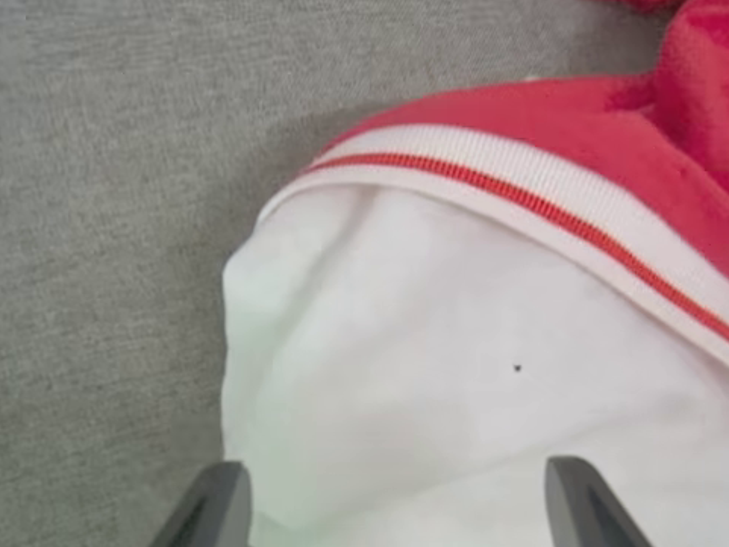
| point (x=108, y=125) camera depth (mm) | 179 |
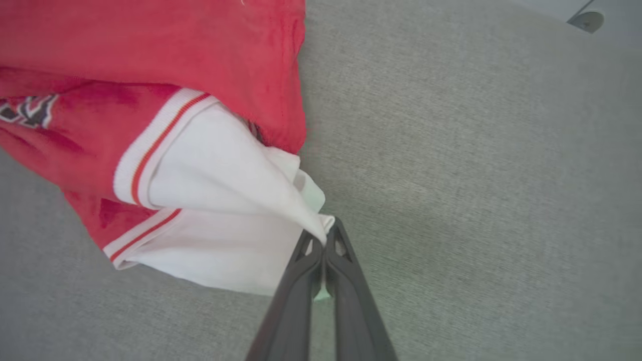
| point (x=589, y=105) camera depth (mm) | 197 |
